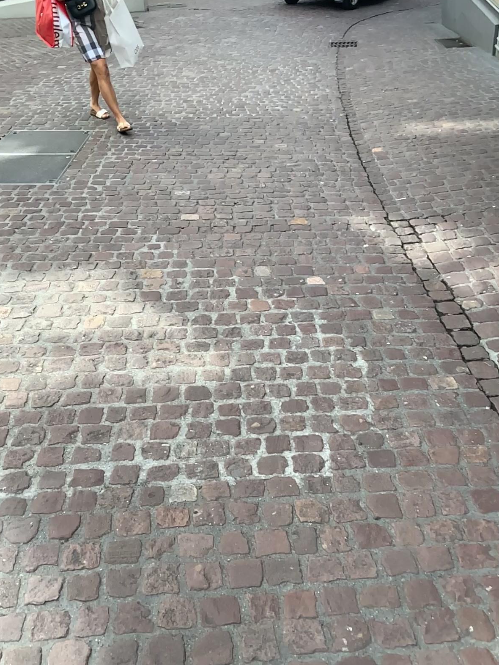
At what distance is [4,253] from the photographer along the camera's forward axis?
11.3 feet

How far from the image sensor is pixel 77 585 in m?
1.72

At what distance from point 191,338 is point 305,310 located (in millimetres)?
524

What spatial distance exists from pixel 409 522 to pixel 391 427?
41 centimetres

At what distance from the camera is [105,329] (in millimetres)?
2795

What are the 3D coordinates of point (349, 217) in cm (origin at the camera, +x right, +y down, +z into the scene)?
(56, -64, 380)

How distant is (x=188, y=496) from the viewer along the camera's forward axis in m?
1.98

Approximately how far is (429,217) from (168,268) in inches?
59.1

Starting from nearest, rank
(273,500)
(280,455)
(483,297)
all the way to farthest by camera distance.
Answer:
1. (273,500)
2. (280,455)
3. (483,297)

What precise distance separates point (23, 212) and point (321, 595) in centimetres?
303

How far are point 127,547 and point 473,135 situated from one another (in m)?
4.24

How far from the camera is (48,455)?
2137mm

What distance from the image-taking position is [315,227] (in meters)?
3.69

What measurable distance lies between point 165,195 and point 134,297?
51.1 inches

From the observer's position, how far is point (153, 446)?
217 cm

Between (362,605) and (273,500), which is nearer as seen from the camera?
(362,605)

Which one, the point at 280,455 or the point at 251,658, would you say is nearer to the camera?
the point at 251,658

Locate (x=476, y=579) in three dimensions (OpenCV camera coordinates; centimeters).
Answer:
(58, 63, 171)

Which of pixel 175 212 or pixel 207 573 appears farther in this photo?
pixel 175 212

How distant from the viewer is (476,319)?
110 inches

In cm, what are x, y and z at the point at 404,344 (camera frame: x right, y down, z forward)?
(61, 5, 266)

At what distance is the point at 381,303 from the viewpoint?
2.95m

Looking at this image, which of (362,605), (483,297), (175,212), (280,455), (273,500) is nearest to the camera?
(362,605)
